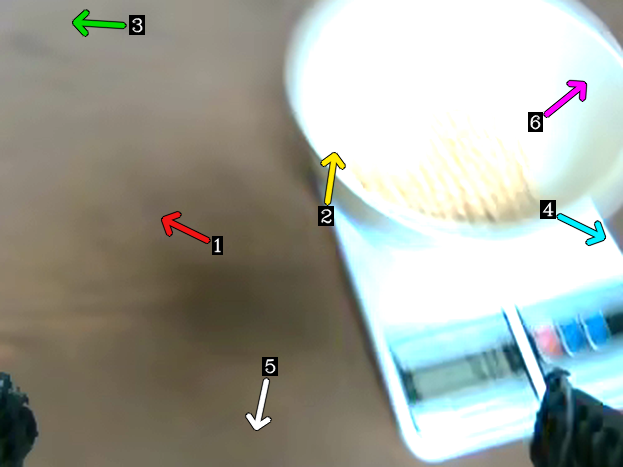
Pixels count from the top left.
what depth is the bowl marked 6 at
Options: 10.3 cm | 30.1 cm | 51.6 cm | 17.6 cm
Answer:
30.1 cm
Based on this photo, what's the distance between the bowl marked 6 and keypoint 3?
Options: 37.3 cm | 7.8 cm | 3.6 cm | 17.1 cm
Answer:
37.3 cm
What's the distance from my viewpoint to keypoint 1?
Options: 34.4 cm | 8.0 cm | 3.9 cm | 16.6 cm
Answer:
34.4 cm
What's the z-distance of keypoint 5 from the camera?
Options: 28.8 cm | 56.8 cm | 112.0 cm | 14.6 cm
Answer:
28.8 cm
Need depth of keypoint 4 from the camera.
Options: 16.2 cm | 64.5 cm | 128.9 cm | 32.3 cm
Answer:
32.3 cm
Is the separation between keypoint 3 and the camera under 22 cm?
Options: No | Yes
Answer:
No
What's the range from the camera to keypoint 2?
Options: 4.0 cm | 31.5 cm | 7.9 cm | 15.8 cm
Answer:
31.5 cm
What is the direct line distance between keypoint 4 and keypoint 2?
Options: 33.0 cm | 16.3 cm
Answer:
16.3 cm
